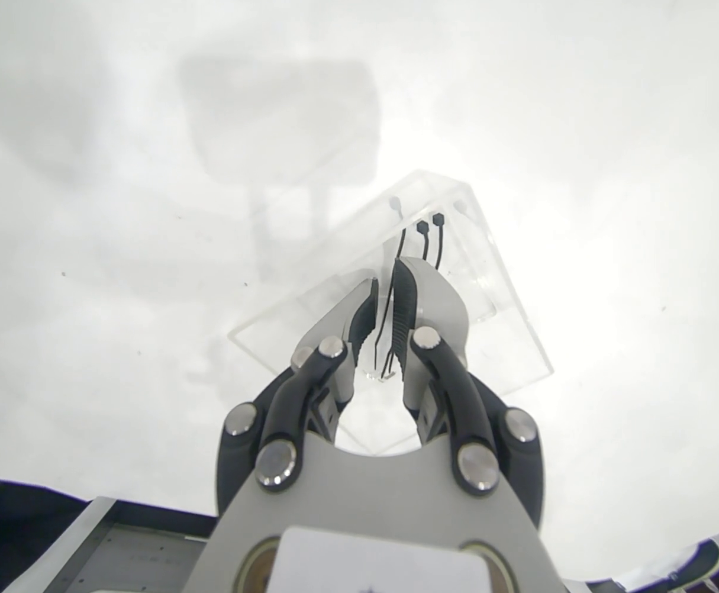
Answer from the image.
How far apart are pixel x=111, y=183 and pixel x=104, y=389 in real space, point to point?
around 0.118 m
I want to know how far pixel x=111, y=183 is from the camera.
around 0.107 m
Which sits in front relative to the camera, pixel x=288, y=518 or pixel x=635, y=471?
pixel x=288, y=518
